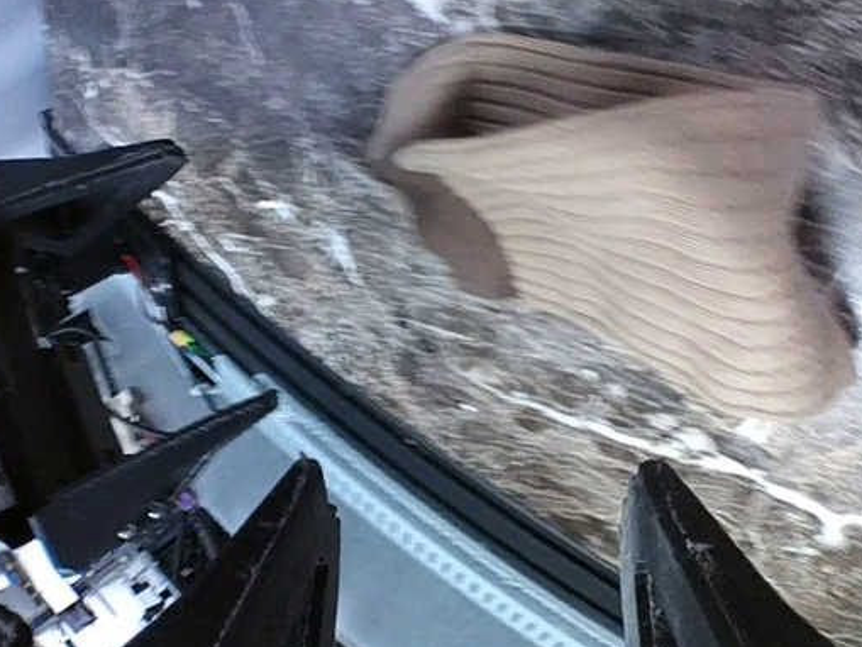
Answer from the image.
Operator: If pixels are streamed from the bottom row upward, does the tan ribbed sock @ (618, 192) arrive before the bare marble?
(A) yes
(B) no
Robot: A
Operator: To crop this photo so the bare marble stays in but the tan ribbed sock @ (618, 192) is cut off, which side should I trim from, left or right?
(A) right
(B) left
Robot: A
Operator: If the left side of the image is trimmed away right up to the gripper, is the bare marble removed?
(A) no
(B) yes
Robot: B
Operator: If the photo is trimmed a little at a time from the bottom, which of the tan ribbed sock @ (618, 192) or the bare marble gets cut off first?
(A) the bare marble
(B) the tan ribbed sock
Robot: B
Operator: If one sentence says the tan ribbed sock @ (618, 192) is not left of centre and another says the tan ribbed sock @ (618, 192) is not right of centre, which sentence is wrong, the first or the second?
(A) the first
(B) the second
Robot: B
